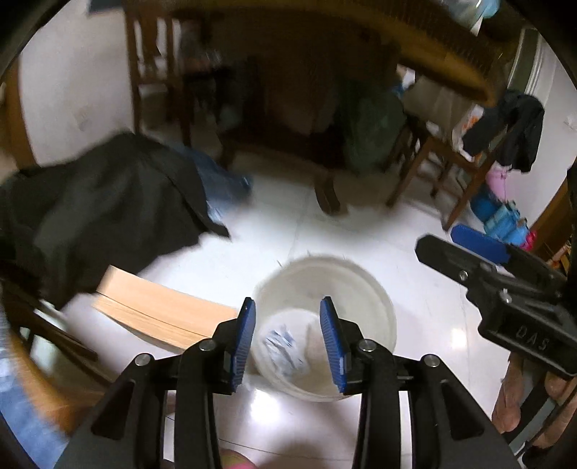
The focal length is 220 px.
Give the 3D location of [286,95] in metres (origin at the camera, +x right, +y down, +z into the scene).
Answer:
(-0.006, -0.525, 0.646)

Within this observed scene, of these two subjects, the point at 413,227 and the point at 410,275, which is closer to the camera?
the point at 410,275

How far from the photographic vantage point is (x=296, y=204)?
33.07 inches

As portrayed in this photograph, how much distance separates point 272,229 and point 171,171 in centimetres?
37.7

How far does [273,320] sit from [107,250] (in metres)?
0.471

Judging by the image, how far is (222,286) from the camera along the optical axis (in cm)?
57.9

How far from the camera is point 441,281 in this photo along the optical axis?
0.740m

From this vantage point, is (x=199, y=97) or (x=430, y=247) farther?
(x=199, y=97)

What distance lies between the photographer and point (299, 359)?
431mm

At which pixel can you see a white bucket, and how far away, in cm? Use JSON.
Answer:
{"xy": [364, 289], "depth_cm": 39.1}

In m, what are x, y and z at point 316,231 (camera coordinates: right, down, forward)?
(0.099, -0.052, 0.772)

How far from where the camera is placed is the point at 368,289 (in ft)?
1.267

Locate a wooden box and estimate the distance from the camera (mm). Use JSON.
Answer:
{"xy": [159, 310], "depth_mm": 280}

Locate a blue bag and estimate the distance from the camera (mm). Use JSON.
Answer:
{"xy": [224, 184], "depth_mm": 728}

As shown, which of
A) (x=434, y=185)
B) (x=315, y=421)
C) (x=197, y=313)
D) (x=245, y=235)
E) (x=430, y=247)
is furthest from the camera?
(x=434, y=185)

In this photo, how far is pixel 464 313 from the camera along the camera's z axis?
25.99 inches

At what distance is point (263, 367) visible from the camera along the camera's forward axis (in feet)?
0.931

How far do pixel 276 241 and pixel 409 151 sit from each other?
991 mm

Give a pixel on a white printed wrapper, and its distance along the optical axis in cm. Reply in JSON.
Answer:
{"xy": [285, 346], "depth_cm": 44.0}

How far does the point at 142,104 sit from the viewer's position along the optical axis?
0.851 metres

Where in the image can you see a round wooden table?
(414, 45)

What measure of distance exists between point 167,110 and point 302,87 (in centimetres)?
108.0
